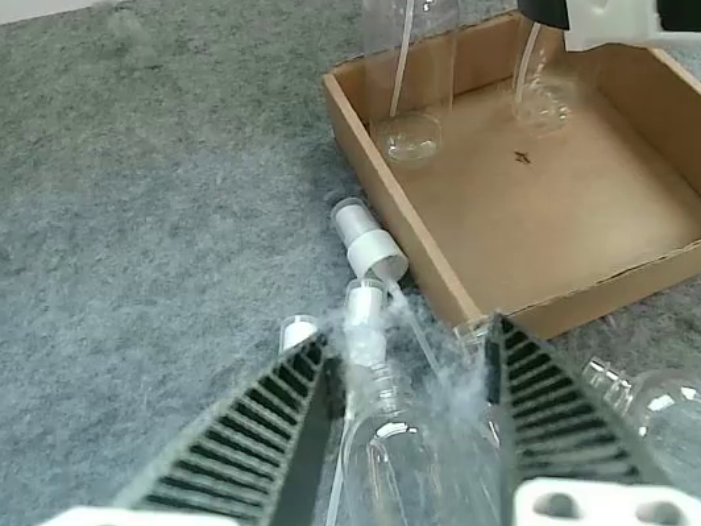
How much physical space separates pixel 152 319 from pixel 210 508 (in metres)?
0.185

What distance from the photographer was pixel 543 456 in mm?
90

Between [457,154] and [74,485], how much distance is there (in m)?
0.221

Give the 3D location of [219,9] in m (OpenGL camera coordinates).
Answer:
(-0.084, 0.163, -0.385)

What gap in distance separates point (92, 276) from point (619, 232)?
241 mm

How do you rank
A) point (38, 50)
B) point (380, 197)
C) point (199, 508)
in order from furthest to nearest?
point (38, 50)
point (380, 197)
point (199, 508)

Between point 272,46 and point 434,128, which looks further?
point 272,46

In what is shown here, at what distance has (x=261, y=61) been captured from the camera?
0.354 m

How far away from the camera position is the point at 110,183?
0.306 metres

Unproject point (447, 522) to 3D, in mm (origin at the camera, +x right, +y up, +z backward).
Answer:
(34, -90, -209)

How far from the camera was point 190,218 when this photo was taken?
0.291 metres

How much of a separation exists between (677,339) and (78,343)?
24.9 cm

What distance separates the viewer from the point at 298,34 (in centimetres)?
36.6

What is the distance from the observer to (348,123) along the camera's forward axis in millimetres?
266

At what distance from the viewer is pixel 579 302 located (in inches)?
8.53

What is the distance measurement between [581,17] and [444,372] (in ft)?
0.452

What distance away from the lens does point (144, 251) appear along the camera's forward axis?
0.924 feet

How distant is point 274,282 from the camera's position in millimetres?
267

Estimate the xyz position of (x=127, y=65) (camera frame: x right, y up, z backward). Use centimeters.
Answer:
(-13.2, 11.7, -35.8)

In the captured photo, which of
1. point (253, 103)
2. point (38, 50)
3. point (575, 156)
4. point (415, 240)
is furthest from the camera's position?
point (38, 50)

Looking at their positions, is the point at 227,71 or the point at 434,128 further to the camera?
the point at 227,71

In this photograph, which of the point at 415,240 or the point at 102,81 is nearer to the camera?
the point at 415,240

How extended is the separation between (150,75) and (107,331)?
0.167 meters
